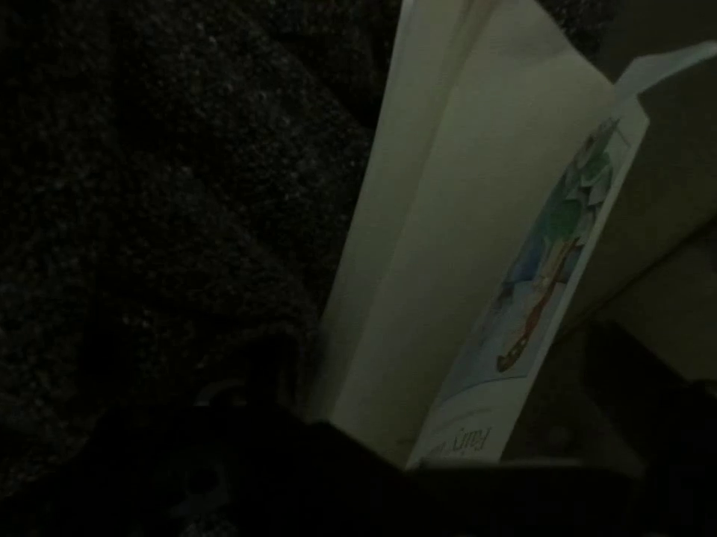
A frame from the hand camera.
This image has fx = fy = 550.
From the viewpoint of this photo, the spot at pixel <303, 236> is 16.7 centimetres away.
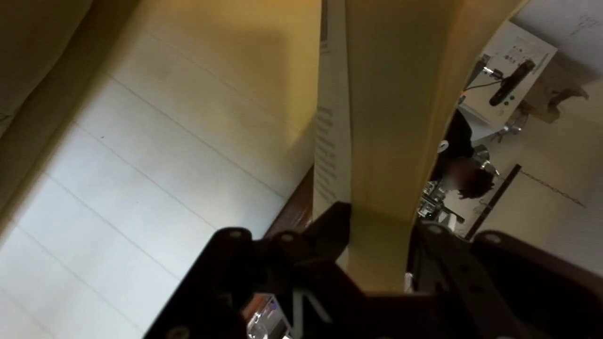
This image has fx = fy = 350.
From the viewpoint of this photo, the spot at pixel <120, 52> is 48.0 centimetres away.
